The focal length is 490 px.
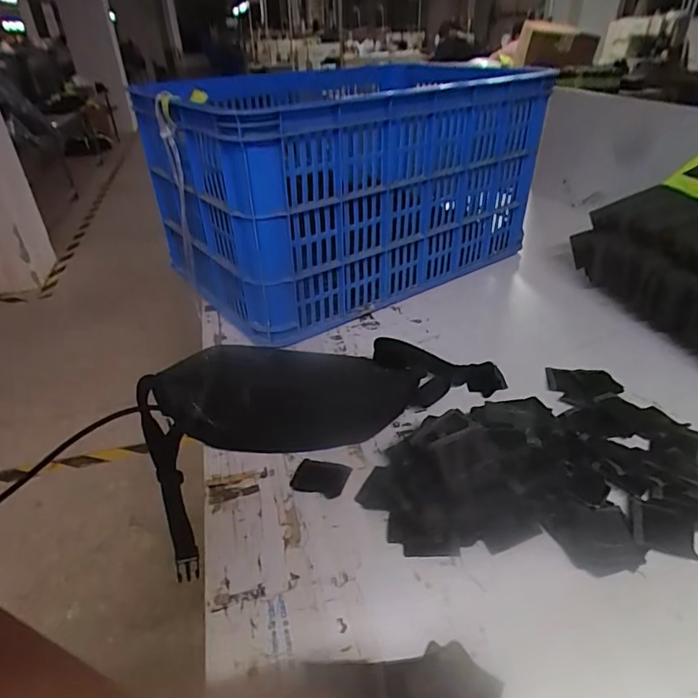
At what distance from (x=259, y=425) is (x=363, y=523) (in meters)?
0.166

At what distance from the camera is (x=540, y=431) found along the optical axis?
1.471 feet

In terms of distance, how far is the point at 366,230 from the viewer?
70.7 cm

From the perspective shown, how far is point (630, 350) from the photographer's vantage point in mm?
677

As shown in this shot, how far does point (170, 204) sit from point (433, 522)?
0.676 m

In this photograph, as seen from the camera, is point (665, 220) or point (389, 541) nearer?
point (389, 541)

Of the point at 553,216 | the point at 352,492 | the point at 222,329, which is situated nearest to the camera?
the point at 352,492

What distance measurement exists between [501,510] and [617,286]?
1.692 feet

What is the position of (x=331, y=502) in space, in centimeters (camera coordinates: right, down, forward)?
(-1.7, 14.8, 47.1)

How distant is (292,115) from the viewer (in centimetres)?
54.9

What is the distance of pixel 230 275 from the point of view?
72.7cm

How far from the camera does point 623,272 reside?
0.740m

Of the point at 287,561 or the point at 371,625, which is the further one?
the point at 287,561

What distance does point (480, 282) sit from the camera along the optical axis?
2.890 ft

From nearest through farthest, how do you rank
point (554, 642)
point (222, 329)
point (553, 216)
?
point (554, 642) < point (222, 329) < point (553, 216)

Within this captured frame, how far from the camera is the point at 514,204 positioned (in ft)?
2.920

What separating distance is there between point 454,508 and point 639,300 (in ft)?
1.655

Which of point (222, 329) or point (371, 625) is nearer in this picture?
point (371, 625)

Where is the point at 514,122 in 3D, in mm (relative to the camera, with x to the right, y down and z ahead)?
(261, -358, 774)

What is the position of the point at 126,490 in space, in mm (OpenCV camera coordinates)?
(-689, 437, 1513)

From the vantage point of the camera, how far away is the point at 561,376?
627 mm

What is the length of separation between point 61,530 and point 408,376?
1.305 meters

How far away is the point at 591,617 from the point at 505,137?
681 millimetres
